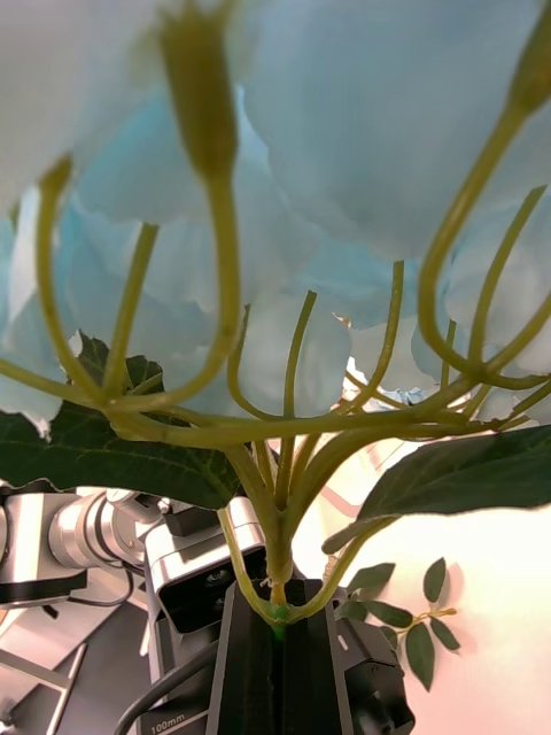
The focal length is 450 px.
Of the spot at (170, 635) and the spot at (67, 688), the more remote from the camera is the spot at (67, 688).
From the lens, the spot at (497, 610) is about 409 mm away.
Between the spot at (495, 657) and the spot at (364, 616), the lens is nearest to the spot at (495, 657).
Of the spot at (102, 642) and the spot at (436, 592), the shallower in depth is the spot at (436, 592).
